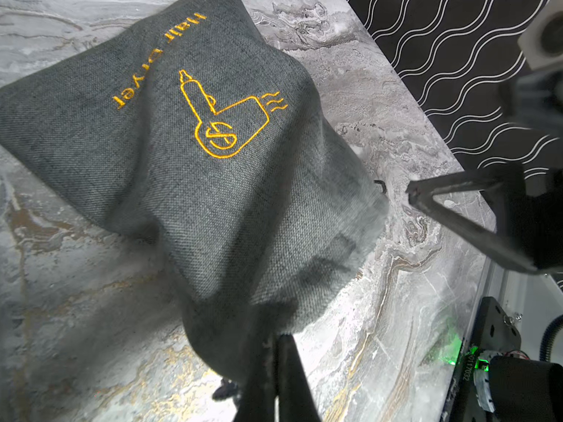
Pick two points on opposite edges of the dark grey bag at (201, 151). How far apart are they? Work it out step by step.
True size: about 18.8 cm
Endpoints: (119, 232), (295, 60)
Size in pixels = sqrt((295 - 119)^2 + (232 - 60)^2) = 246 px
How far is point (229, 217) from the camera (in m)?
0.15
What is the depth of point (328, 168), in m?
0.16
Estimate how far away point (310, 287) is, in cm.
12.9
